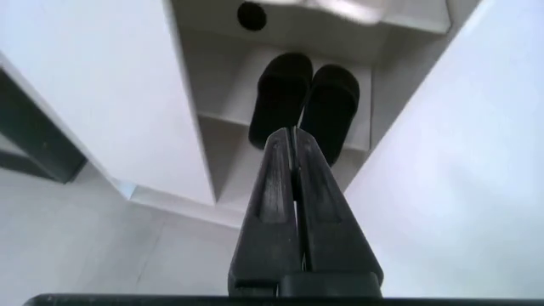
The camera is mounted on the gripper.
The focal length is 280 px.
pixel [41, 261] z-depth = 75 cm
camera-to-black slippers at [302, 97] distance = 51 cm
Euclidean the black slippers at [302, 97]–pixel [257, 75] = 12 cm
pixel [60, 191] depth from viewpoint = 87 cm
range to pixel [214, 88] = 55 cm
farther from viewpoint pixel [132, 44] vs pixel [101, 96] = Pixel [101, 96]
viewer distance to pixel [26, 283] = 72 cm
